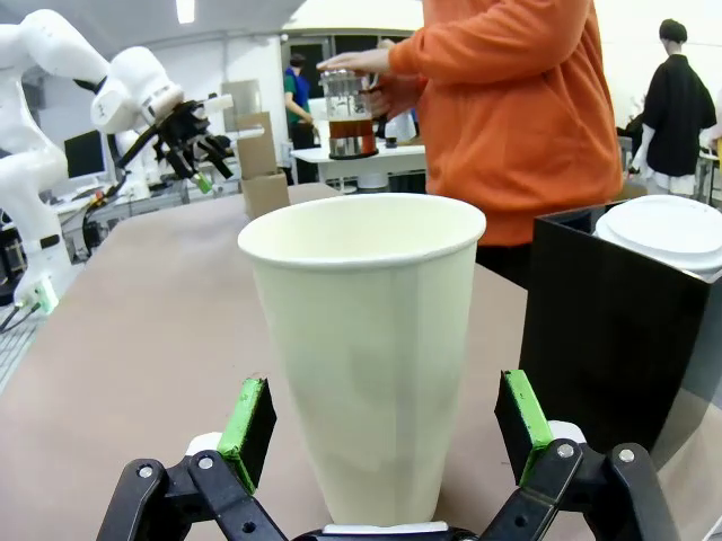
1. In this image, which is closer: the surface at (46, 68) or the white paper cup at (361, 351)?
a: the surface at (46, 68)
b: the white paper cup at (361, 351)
b
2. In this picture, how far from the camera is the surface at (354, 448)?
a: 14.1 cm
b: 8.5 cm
a
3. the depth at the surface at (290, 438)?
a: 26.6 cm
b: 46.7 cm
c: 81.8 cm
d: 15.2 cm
a
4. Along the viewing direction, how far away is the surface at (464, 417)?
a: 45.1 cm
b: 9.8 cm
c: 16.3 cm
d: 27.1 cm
d
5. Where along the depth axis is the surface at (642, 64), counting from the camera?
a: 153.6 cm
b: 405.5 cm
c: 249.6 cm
b
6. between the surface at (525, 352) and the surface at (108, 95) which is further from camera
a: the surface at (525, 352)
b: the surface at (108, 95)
b
